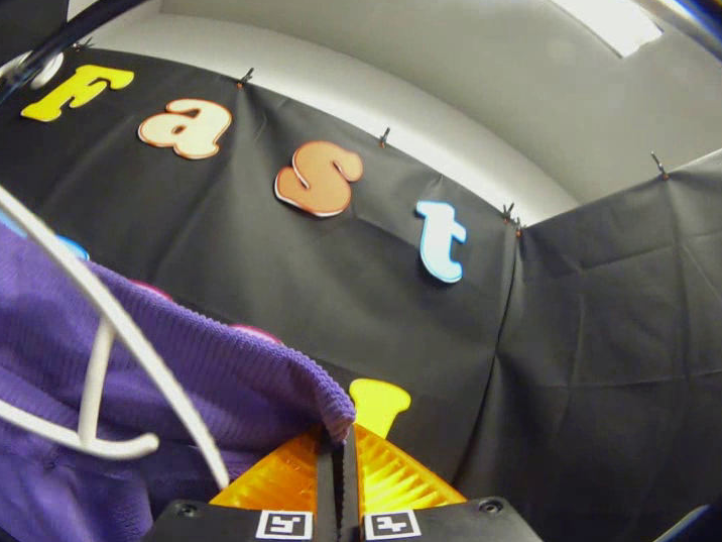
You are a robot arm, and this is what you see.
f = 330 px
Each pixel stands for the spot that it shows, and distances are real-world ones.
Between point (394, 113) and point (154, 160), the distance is one hundred seventeen centimetres.
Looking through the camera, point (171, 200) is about fifty-eight centimetres away.
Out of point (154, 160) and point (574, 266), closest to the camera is point (154, 160).
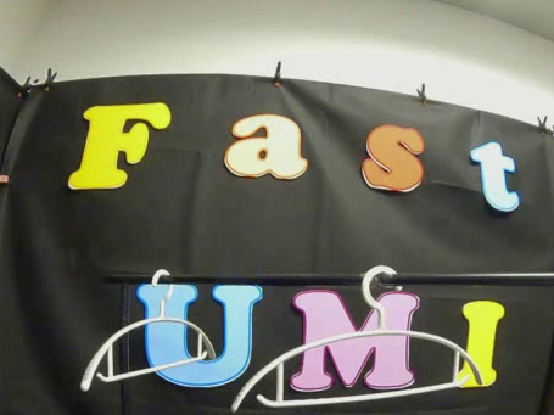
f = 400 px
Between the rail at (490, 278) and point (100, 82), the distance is one hundred twenty-nine centimetres.
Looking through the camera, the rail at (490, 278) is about forty-four centimetres away.
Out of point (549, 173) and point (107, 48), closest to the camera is point (549, 173).
